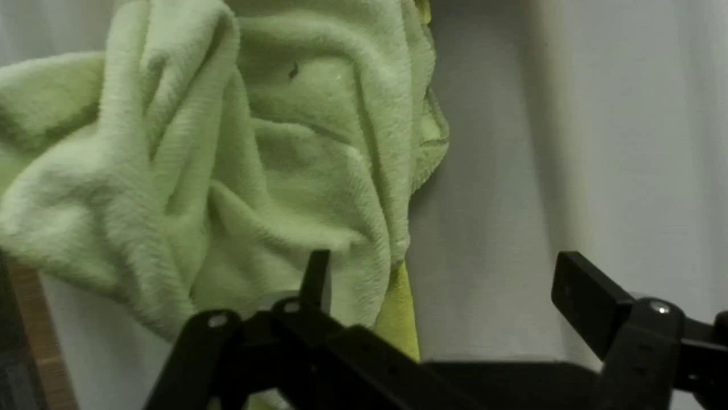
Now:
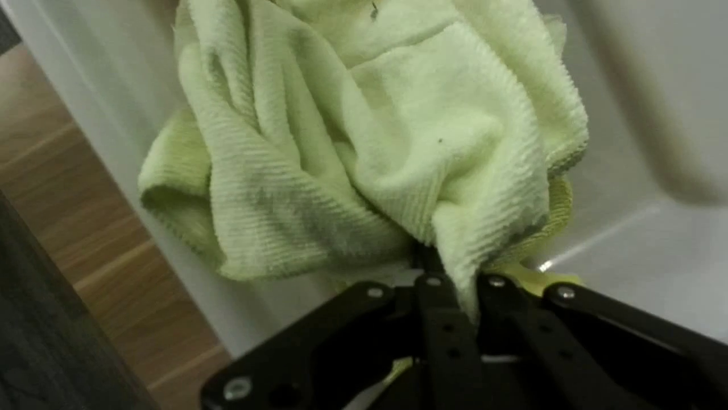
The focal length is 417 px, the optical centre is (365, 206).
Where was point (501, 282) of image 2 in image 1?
on the gripper
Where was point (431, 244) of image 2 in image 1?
moved
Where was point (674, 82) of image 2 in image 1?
hidden
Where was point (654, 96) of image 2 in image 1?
hidden
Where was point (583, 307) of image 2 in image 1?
on the gripper
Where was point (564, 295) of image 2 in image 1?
on the gripper
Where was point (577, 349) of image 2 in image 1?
on the gripper
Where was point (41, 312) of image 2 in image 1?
out of view
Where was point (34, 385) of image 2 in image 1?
out of view
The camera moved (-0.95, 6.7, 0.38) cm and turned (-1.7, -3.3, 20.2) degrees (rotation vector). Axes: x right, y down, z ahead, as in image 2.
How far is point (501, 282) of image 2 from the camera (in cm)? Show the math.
Match in image 1: it moves with the camera, so can't triangulate
Depth by eye ≈ 12.6 cm
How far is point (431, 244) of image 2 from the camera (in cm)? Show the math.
Match in image 1: it moved, so can't triangulate
Depth by eye ≈ 14.9 cm
